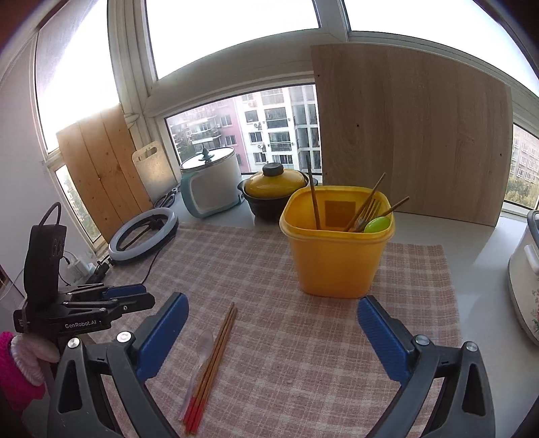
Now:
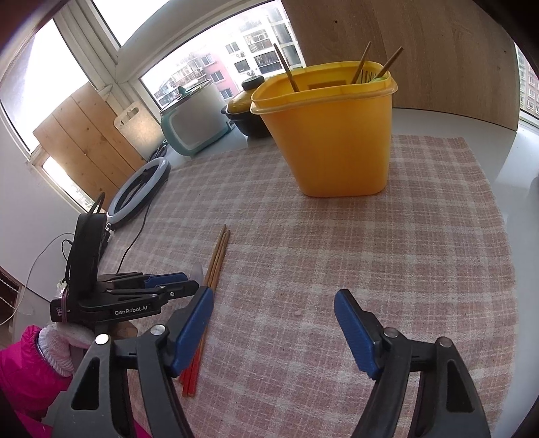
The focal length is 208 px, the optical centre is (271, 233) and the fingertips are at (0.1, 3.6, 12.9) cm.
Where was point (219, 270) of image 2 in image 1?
[226, 340]
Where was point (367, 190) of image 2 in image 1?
[353, 295]
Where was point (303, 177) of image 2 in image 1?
[305, 281]
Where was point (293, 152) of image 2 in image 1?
[303, 265]
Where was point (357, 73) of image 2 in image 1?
[366, 201]
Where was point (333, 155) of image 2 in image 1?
[333, 272]
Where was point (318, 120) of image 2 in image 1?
[330, 251]
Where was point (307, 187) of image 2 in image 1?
[306, 286]
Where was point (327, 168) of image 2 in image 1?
[327, 279]
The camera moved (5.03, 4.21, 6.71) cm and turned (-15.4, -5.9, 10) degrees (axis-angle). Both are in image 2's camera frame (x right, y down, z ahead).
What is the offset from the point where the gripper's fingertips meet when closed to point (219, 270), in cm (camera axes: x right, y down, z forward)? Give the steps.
Same point in image 1: (226, 340)
Lens distortion: noticeable, but triangulation still works here
Corrected for the turn = (226, 340) rotated by (15.4, 5.9, -10) degrees = (264, 280)
Disparity in x = 264 - 219 = 45 px
Pixels from centre = 264 - 271 = -7 px
Depth = (focal length * move right - pixels from centre * move ahead) / disparity = (208 * 5.03 - (-7) * 6.71) / 45 = (1046.24 - (-46.97)) / 45 = 1093.21 / 45 = 24.3 cm
Right of the camera ≈ -6.3 cm
Down from the camera ≈ 4.5 cm
Offset = (right, down, depth) - fingertips = (-6.3, 4.5, 24.3) - (0.1, 3.6, 12.9) = (-6.4, 0.9, 11.4) cm
Is that point where the fingertips would close? no
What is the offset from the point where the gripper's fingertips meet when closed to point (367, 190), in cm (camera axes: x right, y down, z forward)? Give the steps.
Same point in image 1: (353, 295)
Lens distortion: too large to triangulate
Estimated depth ≈ 22.4 cm
Right of the camera ≈ 11.4 cm
Down from the camera ≈ -5.2 cm
Offset = (right, down, depth) - fingertips = (11.4, -5.2, 22.4) - (0.1, 3.6, 12.9) = (11.3, -8.8, 9.5) cm
Is that point where the fingertips would close? no
